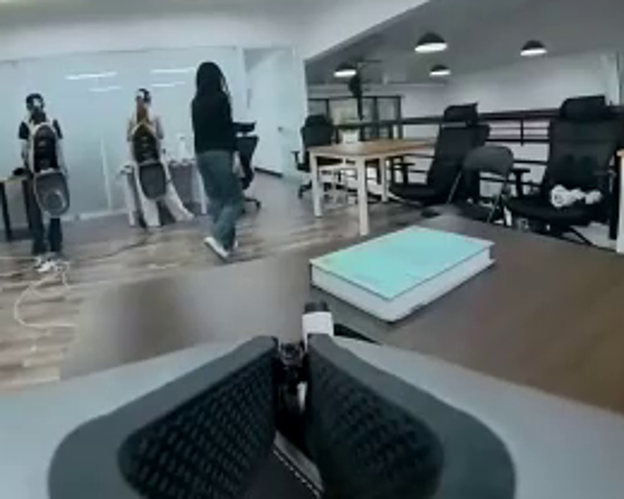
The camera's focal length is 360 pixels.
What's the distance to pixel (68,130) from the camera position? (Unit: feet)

I'd say 13 feet.

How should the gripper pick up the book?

Grip it firmly across its closed covers so that it doesn't fall open.

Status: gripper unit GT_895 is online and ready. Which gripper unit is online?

The gripper unit online is GT_895.

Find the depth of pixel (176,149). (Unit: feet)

That's 16 feet.

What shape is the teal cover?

Rectangular

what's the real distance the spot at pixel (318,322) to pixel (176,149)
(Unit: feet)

Looks like 17 feet.

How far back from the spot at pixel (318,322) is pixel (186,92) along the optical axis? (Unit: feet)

I'd say 14 feet.

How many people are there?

Three people

